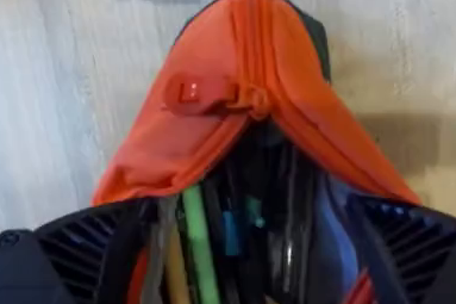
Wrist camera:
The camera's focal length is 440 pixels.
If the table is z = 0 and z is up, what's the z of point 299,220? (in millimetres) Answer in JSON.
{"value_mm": 25}

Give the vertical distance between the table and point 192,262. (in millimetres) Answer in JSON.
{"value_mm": 37}

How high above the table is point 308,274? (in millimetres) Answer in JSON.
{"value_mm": 24}

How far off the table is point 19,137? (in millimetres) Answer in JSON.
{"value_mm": 0}

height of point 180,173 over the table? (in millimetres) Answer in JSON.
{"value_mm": 66}

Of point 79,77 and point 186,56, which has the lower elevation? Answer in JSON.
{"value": "point 79,77"}

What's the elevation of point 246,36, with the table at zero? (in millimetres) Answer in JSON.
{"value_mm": 60}

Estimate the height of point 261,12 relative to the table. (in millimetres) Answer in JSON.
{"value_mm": 54}

